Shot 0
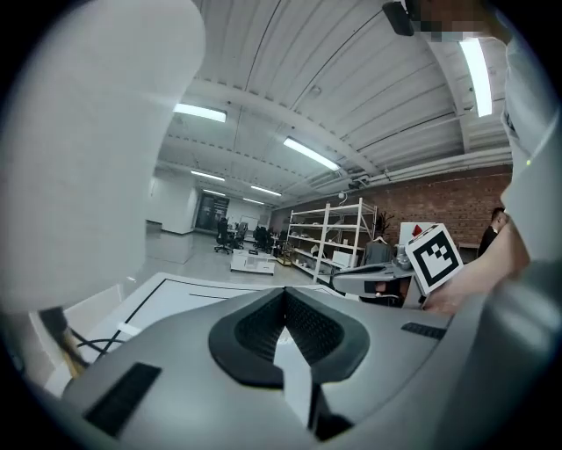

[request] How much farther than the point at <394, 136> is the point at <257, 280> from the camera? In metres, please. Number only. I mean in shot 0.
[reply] 1.01
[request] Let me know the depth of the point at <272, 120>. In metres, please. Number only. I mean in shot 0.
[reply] 1.95
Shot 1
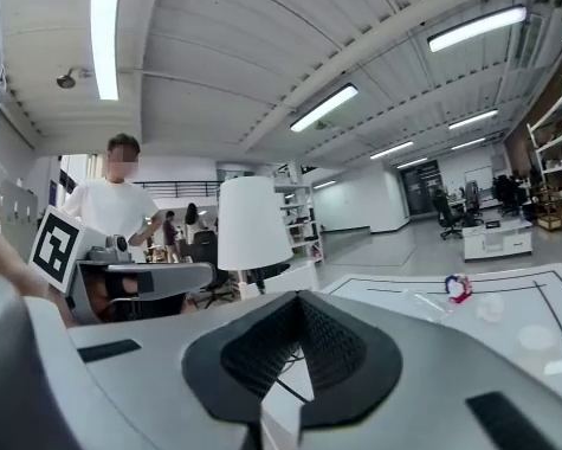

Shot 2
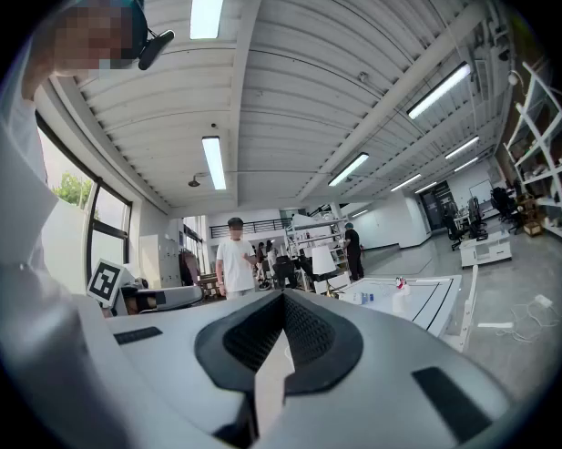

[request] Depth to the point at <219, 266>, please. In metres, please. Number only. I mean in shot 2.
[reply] 1.64
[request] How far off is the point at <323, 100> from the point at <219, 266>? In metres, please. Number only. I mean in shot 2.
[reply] 2.54
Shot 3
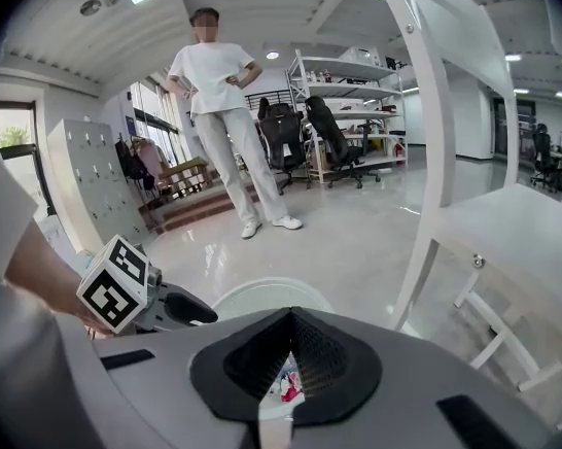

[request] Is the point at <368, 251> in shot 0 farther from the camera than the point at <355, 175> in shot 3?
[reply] Yes
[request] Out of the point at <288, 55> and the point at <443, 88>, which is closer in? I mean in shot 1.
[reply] point at <288, 55>
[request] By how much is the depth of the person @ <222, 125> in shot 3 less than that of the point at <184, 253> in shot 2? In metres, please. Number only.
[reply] 2.70
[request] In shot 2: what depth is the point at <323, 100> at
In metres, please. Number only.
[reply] 1.38
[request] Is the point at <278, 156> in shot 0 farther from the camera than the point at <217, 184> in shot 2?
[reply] Yes
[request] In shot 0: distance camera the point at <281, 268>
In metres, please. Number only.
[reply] 3.84
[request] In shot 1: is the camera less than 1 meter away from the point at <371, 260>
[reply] No
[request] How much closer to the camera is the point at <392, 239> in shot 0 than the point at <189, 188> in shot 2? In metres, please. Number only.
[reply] 0.49
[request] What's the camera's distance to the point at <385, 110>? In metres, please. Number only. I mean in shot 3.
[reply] 2.04
